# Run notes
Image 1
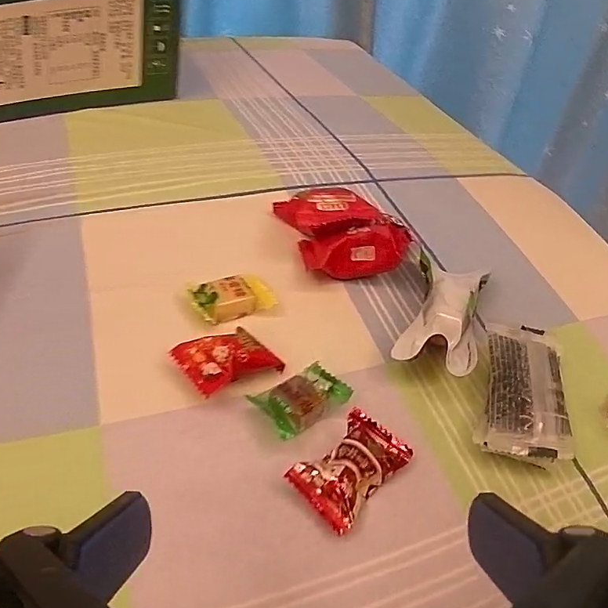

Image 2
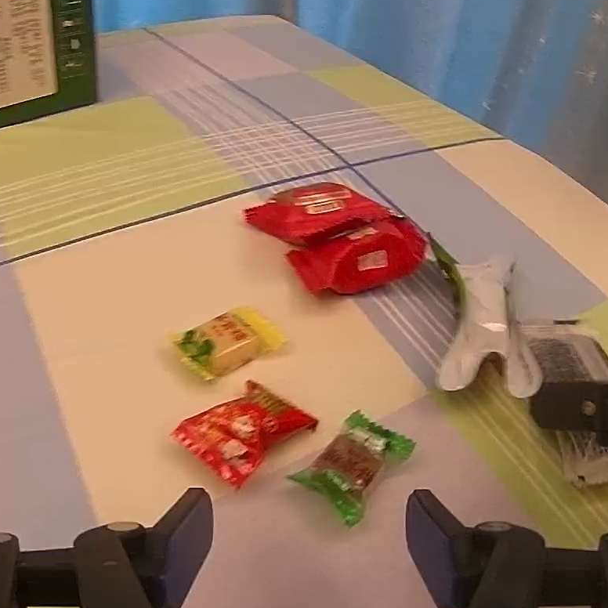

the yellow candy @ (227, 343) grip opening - 2.5 cm
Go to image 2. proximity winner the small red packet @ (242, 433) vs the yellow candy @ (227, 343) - The small red packet
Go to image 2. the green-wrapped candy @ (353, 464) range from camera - 20.6 cm
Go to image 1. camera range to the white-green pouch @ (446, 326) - 29.6 cm
